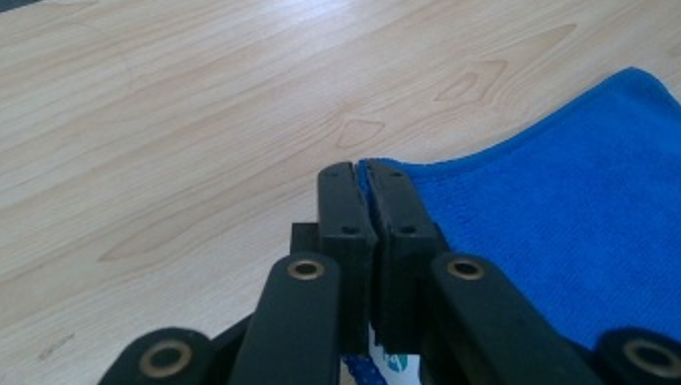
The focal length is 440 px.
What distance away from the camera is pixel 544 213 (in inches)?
8.99

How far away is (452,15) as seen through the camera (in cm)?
29.7

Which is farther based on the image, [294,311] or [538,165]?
[538,165]

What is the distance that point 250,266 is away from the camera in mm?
197

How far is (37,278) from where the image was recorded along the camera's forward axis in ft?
0.596

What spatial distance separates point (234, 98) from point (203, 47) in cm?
4.4

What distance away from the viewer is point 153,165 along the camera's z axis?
215 mm

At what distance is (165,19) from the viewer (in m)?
0.264

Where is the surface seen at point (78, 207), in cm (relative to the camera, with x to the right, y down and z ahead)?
(-12.3, 0.7, 19.9)

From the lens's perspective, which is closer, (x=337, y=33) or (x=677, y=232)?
(x=677, y=232)

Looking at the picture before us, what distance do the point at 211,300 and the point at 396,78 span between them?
6.44 inches

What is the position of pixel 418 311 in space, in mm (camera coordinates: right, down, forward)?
(14, 21, 82)

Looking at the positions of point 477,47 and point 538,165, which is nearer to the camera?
point 538,165

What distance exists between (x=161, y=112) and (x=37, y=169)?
65mm

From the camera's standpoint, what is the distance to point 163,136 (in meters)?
0.223

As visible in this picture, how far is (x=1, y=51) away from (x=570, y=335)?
1.082ft

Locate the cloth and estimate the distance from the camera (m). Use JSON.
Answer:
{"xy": [594, 225], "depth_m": 0.229}

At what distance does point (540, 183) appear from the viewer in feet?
0.778
